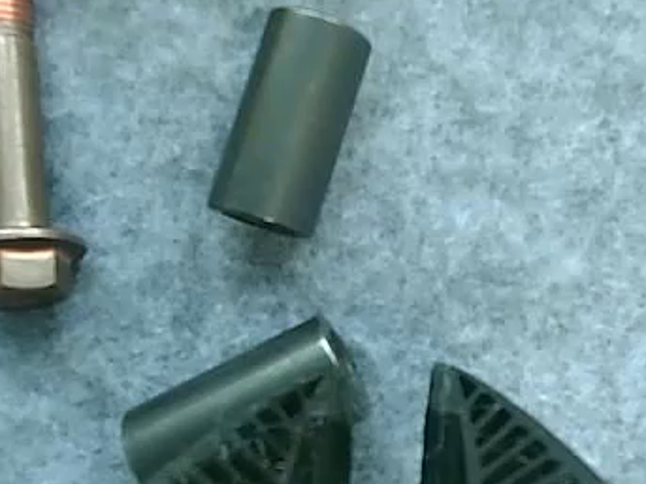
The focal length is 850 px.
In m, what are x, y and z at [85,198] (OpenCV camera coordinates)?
(-0.041, -0.007, 0.151)

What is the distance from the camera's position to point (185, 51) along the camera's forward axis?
0.152 metres

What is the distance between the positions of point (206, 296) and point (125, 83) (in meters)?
0.040

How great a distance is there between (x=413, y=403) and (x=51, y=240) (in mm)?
62

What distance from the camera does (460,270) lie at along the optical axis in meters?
0.140

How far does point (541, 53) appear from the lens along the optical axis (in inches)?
5.60

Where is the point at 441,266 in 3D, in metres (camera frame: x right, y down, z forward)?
(0.020, 0.004, 0.140)

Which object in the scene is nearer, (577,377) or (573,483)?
(573,483)

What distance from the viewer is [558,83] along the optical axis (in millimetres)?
141

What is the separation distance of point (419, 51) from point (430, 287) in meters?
0.041

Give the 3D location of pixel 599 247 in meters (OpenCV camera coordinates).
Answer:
(0.046, 0.001, 0.137)

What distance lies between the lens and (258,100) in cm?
13.2

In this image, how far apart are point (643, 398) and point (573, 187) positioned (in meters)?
0.036

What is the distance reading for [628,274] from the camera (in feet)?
0.444

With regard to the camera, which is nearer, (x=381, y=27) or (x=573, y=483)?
(x=573, y=483)

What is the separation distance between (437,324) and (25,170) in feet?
0.235

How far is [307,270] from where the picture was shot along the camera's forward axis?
143mm

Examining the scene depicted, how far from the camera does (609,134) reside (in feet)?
0.455

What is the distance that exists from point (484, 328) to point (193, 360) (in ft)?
0.160

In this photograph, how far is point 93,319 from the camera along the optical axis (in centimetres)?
14.8
